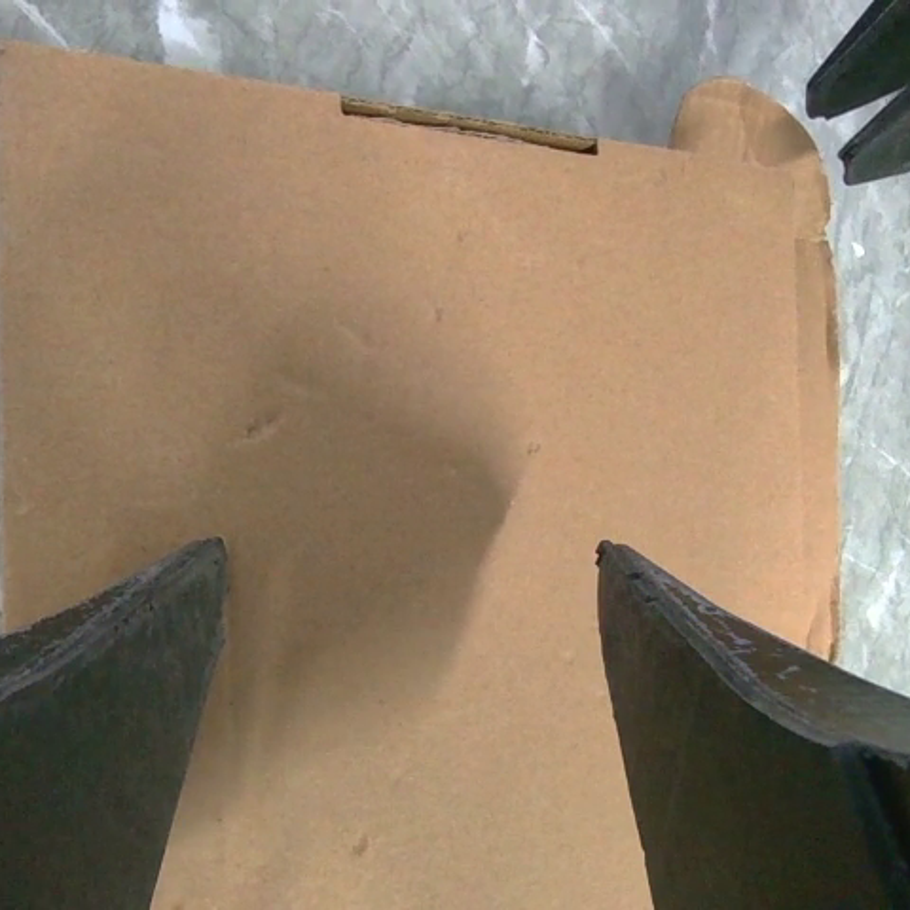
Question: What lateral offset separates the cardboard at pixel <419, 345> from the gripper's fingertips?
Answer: right 0.2 cm

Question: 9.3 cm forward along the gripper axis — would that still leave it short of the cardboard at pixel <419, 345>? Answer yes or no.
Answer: no

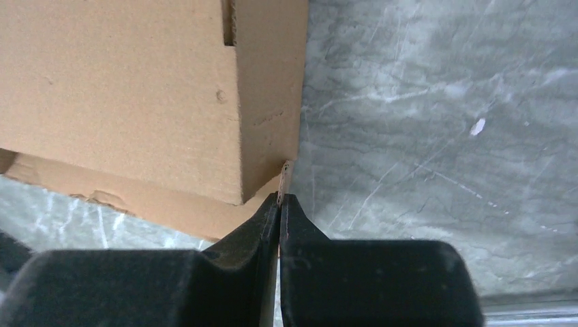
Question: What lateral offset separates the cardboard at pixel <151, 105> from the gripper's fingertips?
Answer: left 5.2 cm

